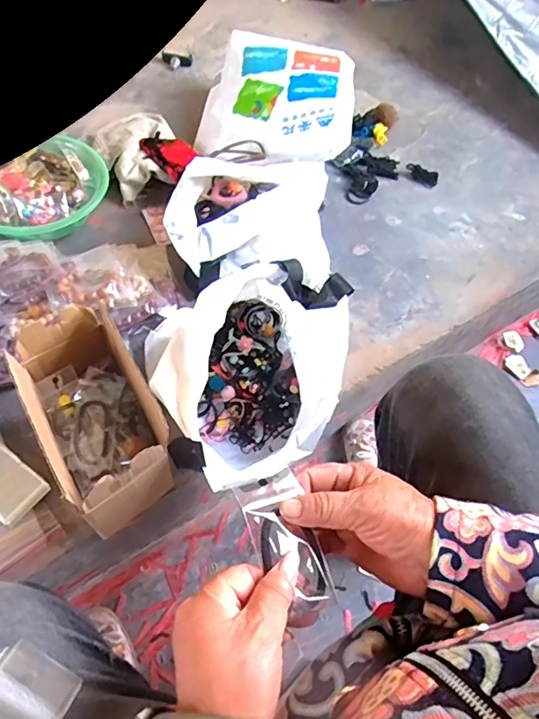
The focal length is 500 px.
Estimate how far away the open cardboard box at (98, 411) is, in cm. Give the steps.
Edge pixels: (37, 322), (135, 519)
True span ≈ 25.8 cm
Span in the image = sqrt((135 - 37)^2 + (519 - 322)^2) = 220 px
Distance from the camera = focal length * true span / span in the image = 500 * 25.8 / 220 = 58.6 cm
